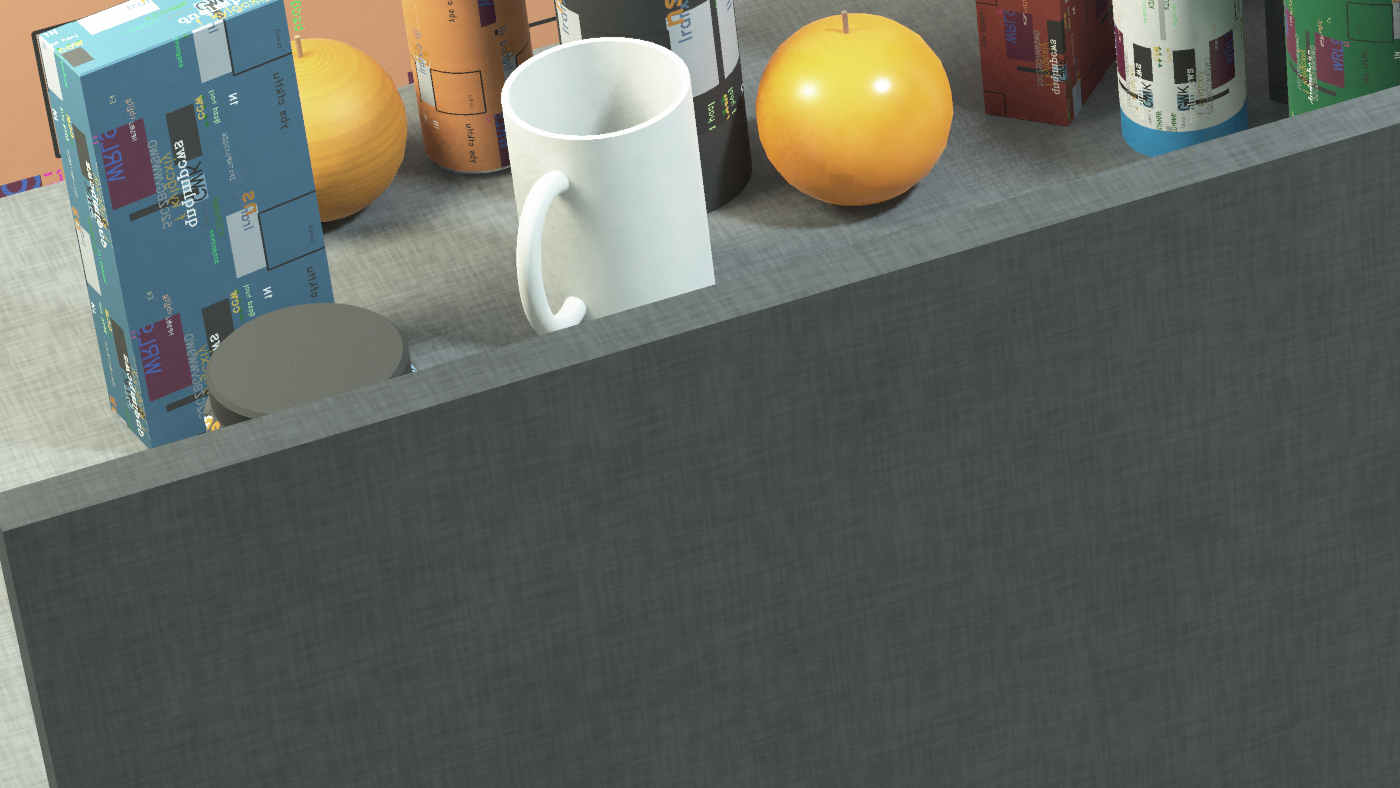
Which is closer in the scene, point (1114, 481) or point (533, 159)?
point (1114, 481)

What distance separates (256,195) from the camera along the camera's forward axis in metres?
2.300

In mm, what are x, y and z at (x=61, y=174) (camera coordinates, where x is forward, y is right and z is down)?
(2932, -331, -114)

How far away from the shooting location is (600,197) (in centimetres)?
230.7

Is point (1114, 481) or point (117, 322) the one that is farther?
point (117, 322)

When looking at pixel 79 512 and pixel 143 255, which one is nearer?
pixel 79 512

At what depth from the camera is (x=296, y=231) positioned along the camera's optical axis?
2.319 m

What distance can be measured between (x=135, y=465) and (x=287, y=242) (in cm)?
61.6

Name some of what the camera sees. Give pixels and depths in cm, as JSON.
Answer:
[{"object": "mug", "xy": [605, 180], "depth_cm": 230.2}]

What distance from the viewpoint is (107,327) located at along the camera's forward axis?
2323 millimetres

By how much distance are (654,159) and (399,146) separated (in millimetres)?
178

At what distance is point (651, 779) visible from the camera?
182.7cm

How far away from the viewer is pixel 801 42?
94.64 inches

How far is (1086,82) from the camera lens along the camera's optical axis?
2.477m

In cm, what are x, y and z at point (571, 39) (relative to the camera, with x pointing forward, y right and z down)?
(240.2, -5.5, -15.0)

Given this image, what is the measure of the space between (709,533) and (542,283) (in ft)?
1.742

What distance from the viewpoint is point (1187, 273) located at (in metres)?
1.794

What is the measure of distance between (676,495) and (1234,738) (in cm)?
24.7
